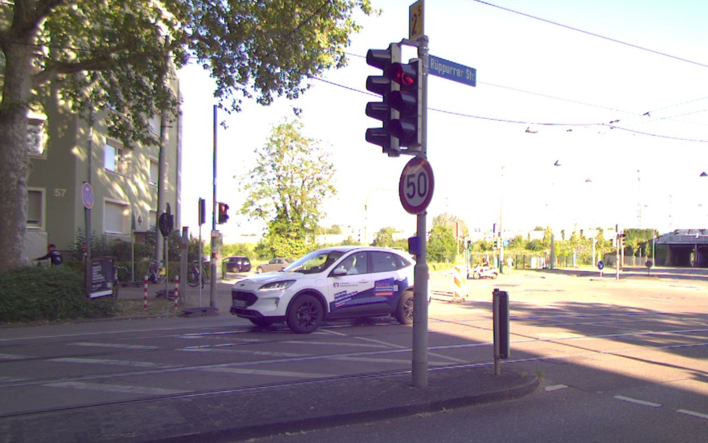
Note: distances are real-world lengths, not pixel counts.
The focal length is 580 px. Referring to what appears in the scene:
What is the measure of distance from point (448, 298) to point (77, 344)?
1229 centimetres

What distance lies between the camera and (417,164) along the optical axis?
599 cm

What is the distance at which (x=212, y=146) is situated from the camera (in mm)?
16804

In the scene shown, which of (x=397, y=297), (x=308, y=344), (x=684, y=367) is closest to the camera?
(x=684, y=367)

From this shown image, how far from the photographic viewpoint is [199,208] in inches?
607

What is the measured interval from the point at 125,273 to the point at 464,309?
14.9 meters

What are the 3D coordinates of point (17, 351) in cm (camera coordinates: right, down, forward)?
(-466, 174, 825)

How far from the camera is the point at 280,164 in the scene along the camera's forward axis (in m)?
61.8

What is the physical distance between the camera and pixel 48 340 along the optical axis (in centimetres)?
934

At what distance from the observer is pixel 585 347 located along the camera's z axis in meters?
8.95

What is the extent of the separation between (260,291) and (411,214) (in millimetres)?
6090

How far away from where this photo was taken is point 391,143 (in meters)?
6.07

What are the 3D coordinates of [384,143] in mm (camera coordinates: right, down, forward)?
(327, -796, 6163)

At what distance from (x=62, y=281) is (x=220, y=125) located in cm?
725

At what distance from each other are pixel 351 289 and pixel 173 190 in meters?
29.3

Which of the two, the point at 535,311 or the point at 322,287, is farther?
the point at 535,311

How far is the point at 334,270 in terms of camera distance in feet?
37.7

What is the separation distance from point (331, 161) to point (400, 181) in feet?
178

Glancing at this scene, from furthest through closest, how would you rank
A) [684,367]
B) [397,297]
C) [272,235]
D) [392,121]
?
[272,235] → [397,297] → [684,367] → [392,121]

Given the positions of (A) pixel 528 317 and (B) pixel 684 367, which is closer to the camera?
(B) pixel 684 367

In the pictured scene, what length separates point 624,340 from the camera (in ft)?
31.6

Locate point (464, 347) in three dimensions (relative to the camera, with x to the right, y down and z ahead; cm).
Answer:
(170, 186, 872)

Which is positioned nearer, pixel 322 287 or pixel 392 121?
pixel 392 121
